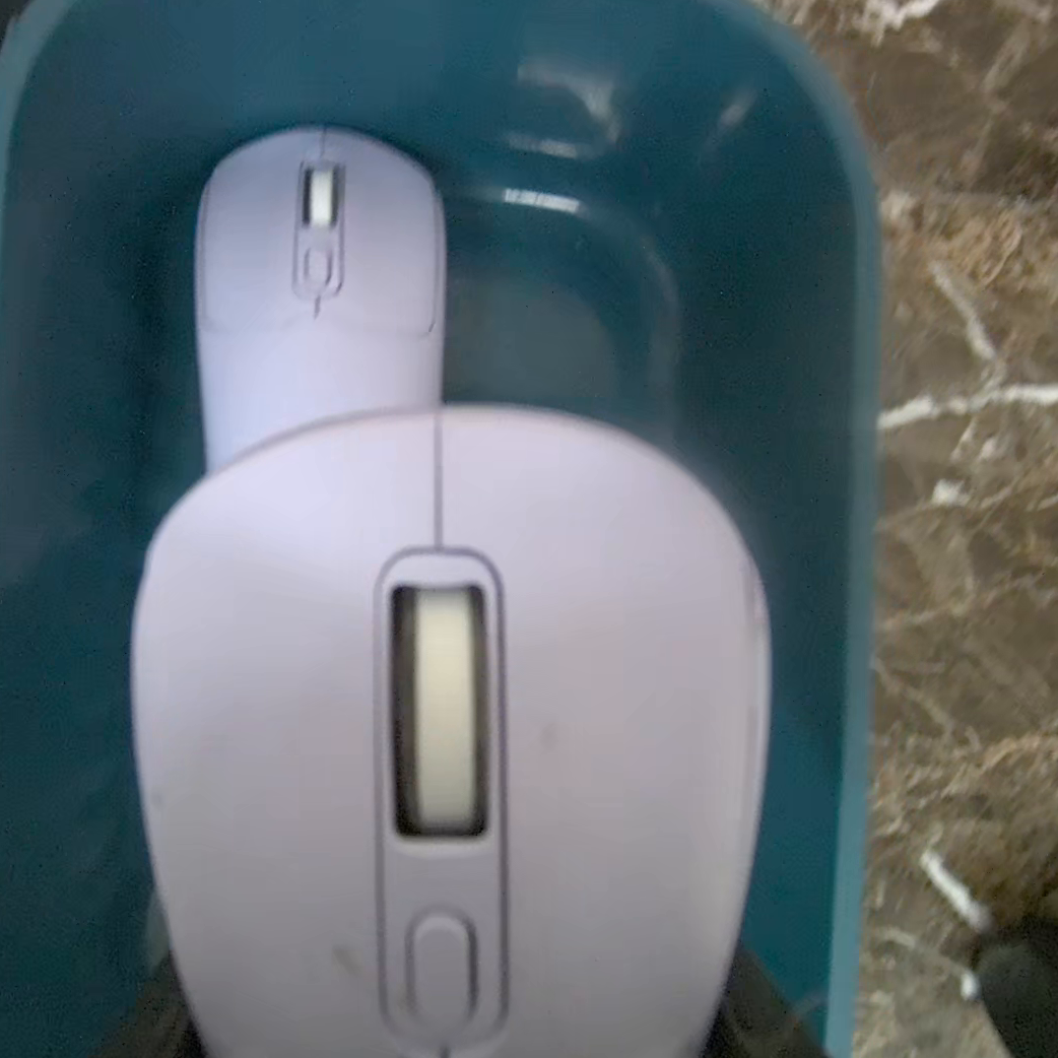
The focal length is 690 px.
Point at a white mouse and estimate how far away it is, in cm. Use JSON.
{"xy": [322, 227], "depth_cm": 15.0}
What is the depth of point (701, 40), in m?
0.138
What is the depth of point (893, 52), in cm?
20.6
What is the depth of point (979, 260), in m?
0.209
